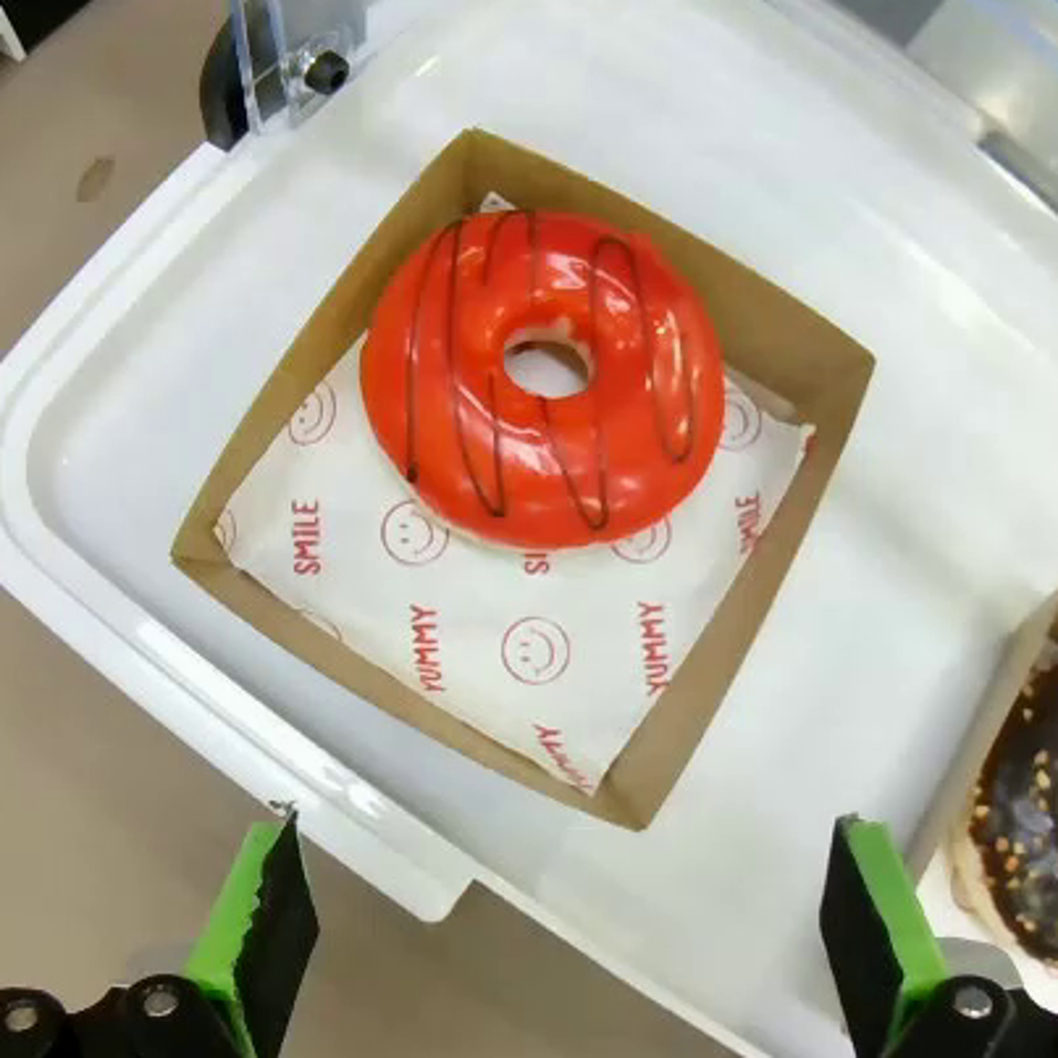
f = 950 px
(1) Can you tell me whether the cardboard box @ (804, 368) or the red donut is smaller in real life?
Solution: red donut
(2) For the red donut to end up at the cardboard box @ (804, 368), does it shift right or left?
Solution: right
